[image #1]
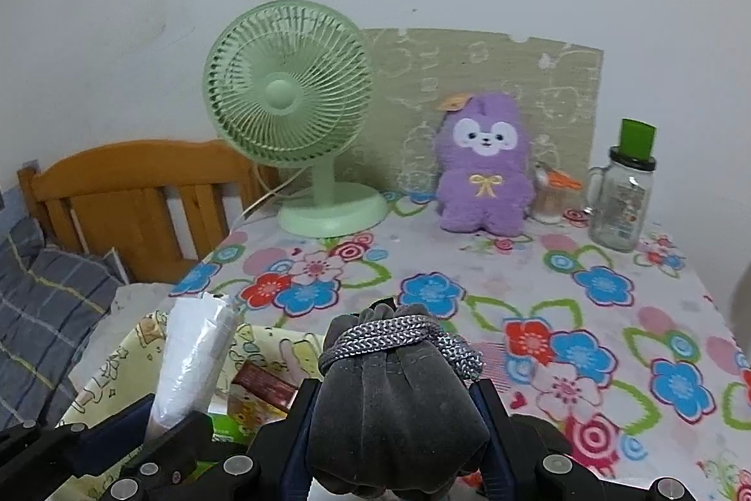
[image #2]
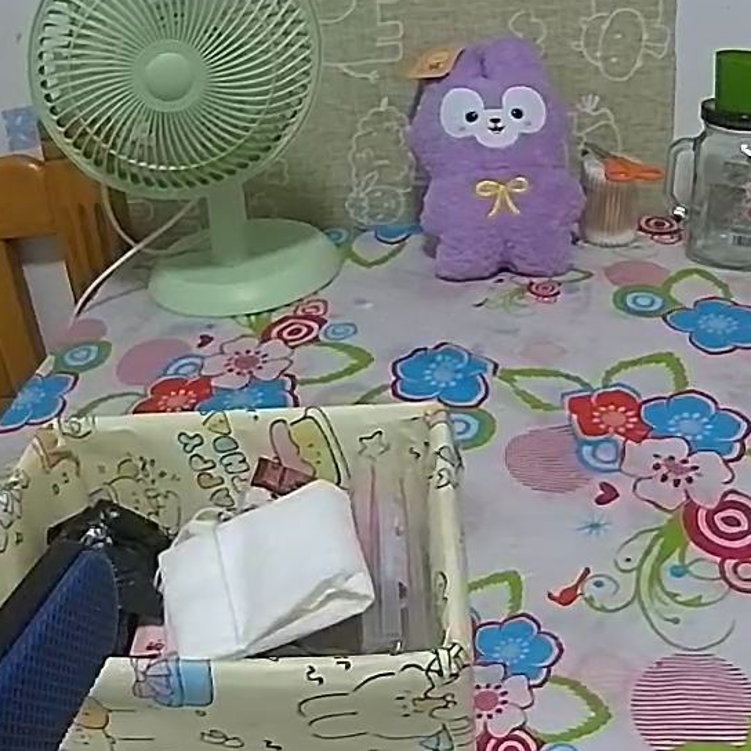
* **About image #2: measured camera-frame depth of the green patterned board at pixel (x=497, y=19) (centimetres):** 77
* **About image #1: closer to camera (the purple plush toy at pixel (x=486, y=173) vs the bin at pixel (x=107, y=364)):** bin
